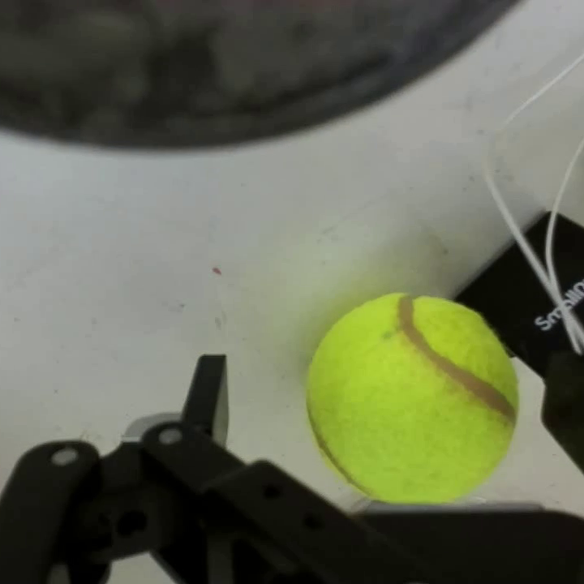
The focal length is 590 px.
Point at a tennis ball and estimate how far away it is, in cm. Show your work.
Location: (412, 392)
Edges: (307, 398), (517, 398)
Size in the image = 517 - 307 = 210 px
Physical size ≈ 5.9 cm
Depth = focal length × physical size / size in the image = 590 × 5.9 / 210 = 16.6 cm
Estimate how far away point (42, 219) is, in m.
0.135
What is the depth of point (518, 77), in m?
0.169
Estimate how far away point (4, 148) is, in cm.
12.4
